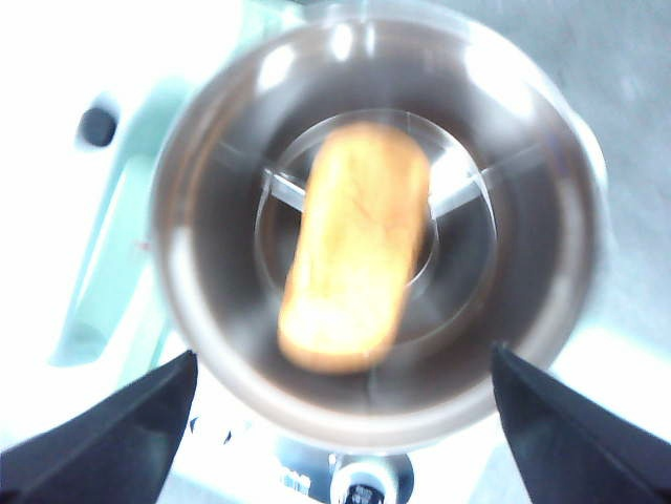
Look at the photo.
Can you tell me which is farther away, the surface at (x=486, y=347) or the surface at (x=229, y=487)? Tell me briefly.
The surface at (x=229, y=487), by depth.
Which is nearer to us in this shot, the surface at (x=283, y=247) or the potato at (x=355, y=247)? Tell me briefly.
The closer one is the potato at (x=355, y=247).
what depth is the surface at (x=391, y=161) at
Tell me briefly.
It's 0.174 meters away.
In the actual world, the surface at (x=486, y=347) is how far from the potato at (x=355, y=247)? Tell me briefly.
Roughly 0.064 meters in a straight line.
